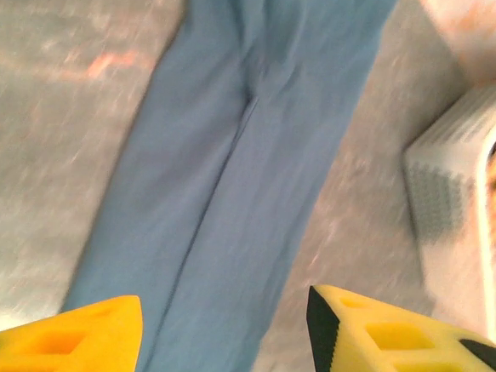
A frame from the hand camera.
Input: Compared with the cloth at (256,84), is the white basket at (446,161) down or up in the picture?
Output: down
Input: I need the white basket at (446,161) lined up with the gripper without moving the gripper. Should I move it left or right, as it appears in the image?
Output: left
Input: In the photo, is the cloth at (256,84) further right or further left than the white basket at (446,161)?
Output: left
